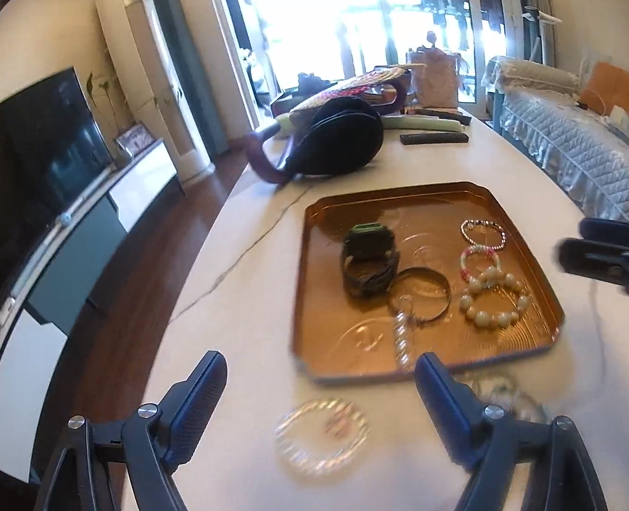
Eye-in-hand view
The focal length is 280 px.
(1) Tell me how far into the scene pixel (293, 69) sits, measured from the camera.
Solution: approximately 2889mm
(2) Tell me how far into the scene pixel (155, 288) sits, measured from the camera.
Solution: approximately 991mm
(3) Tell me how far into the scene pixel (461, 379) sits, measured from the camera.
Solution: approximately 175mm
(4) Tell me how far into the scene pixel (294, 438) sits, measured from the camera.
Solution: approximately 171mm
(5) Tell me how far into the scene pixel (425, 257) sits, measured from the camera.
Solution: approximately 275mm
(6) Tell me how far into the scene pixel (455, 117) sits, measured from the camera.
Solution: approximately 568mm
